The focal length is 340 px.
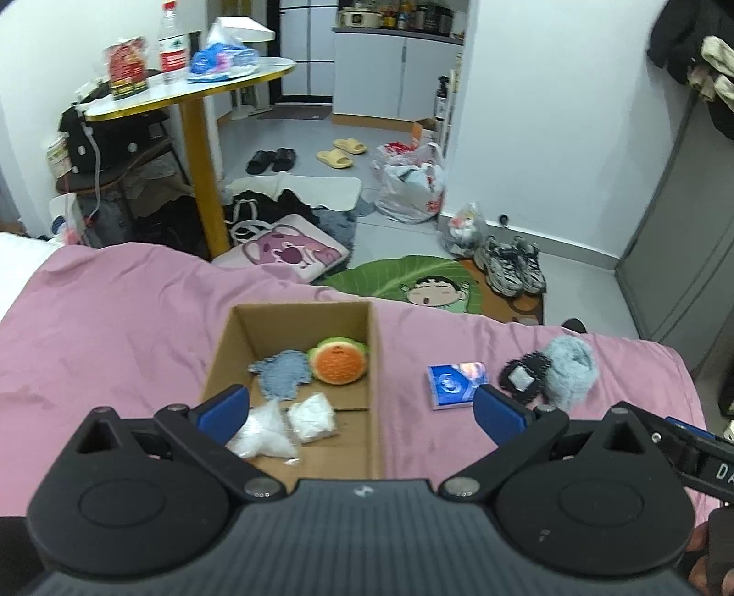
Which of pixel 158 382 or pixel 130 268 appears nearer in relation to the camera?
pixel 158 382

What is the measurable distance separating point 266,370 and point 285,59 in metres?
0.827

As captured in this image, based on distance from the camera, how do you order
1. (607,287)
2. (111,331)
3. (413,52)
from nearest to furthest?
(111,331)
(607,287)
(413,52)

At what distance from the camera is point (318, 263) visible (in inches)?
42.87

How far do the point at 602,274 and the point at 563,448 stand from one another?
1.609 meters

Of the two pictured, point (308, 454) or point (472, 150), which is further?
point (472, 150)

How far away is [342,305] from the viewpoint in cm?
33.9

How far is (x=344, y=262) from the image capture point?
1197 mm

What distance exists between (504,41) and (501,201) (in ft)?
2.112

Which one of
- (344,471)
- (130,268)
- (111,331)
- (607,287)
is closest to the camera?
(344,471)

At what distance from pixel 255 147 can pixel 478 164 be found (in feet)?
4.721

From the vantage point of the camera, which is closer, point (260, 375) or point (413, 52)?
point (260, 375)

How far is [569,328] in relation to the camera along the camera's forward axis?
996mm

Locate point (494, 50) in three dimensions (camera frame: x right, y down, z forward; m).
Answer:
(0.436, -0.842, 0.822)

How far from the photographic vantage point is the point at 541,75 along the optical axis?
83.8 cm

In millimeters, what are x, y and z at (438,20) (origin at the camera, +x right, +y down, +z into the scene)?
(533, -1979, 1699)

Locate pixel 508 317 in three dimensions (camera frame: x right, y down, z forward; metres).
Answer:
(0.492, 0.035, 1.075)

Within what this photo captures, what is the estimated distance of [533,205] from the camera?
3.994 feet

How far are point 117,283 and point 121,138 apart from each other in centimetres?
83.6

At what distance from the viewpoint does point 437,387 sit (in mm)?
368

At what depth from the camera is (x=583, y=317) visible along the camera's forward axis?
3.610 feet

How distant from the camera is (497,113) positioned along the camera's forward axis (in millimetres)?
991

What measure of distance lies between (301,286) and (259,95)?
109.95 inches
